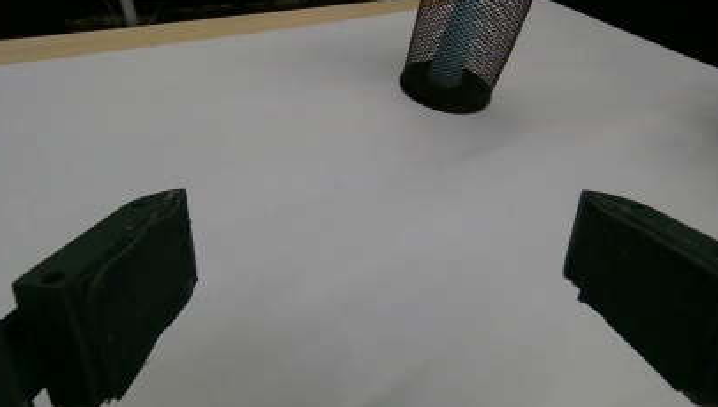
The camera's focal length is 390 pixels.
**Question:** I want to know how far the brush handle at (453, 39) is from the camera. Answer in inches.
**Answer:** 11.2

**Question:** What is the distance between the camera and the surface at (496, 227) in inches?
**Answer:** 9.3

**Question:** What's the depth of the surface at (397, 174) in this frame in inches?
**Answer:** 10.2

